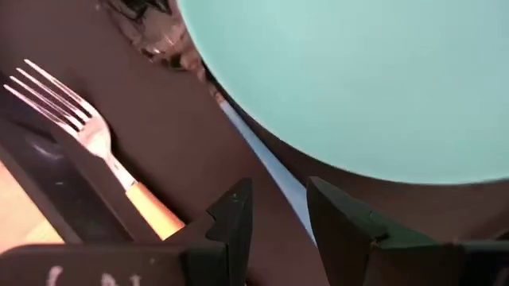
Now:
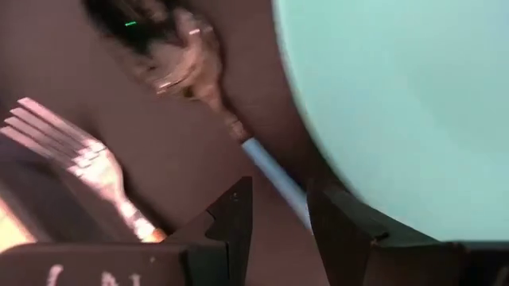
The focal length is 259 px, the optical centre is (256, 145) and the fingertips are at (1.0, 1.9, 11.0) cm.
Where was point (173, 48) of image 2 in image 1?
[165, 16]
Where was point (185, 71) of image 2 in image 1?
[175, 39]
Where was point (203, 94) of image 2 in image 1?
[191, 66]
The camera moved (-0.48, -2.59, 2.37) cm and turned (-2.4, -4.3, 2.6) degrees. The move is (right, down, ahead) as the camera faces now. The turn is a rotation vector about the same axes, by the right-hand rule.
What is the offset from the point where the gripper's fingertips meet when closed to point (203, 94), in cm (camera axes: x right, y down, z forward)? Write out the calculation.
In image 1: (191, 66)
Lens distortion: small
With the camera's turn undone = (191, 66) rotated by (2.4, 4.3, -2.6) degrees = (207, 58)
Shift in y = 58 - 94 = -36 px
Pixels from centre = 58 - 145 = -87 px
Depth = (focal length * move down - pixels from centre * move ahead) / shift = (259 * (-2.59) - (-87) * 2.37) / (-36) = (-670.81 - (-206.19)) / (-36) = -464.62 / (-36) = 12.9 cm
Right of the camera = (x - centre x) * depth / focal length = (203 - 256) * 12.9 / 259 = -2.6 cm
Down from the camera = (y - centre y) * depth / focal length = (94 - 145) * 12.9 / 259 = -2.5 cm
Offset = (right, down, depth) - fingertips = (-2.6, -2.5, 12.9) - (1.0, 1.9, 11.0) = (-3.6, -4.4, 1.9) cm
Between the fingers? no
